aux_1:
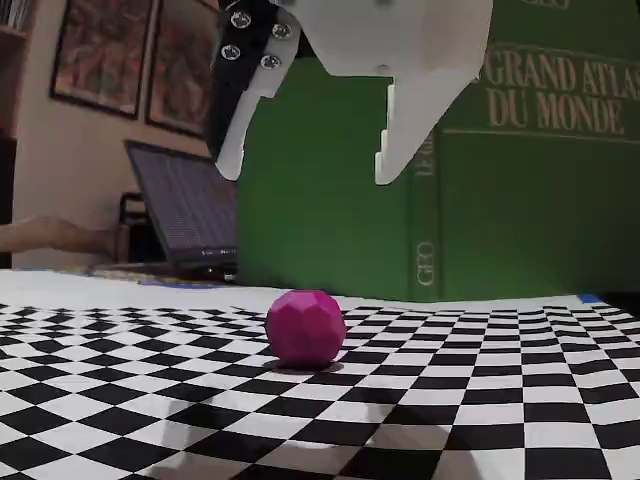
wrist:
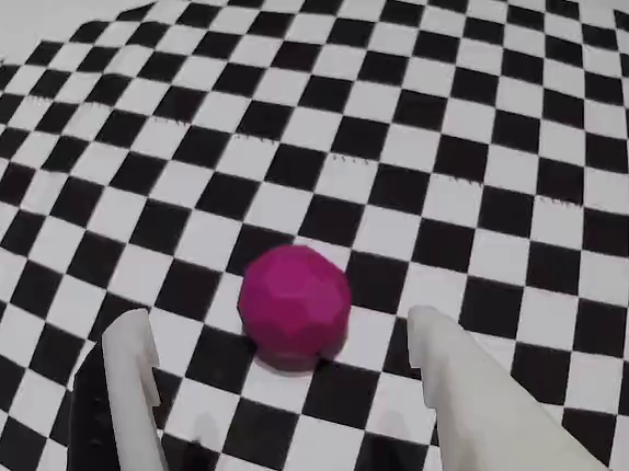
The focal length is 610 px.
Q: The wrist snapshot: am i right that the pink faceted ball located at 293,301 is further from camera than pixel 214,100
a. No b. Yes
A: a
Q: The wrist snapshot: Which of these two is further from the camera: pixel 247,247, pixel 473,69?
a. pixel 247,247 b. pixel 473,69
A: b
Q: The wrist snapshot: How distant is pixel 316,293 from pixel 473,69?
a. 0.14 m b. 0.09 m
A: a
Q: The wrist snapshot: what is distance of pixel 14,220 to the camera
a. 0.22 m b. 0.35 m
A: a
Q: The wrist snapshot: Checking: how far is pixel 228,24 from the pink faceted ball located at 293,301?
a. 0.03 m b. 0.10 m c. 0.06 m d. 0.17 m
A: d
